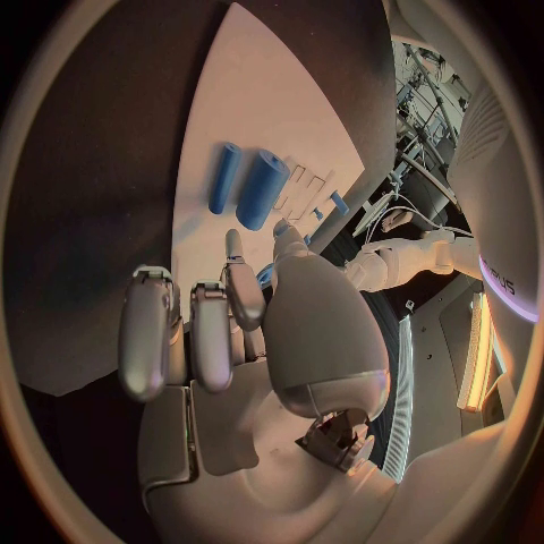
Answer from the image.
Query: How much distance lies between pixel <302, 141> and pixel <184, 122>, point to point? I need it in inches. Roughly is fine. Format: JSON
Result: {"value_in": 5}
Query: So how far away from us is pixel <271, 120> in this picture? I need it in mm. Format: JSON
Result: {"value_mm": 104}
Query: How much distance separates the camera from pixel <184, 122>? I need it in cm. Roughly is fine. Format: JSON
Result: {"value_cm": 7}
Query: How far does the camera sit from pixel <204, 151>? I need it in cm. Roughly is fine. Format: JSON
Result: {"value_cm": 9}
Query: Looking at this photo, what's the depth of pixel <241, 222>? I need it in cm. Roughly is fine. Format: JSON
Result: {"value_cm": 15}
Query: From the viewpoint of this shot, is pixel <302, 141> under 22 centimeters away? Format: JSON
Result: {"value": true}
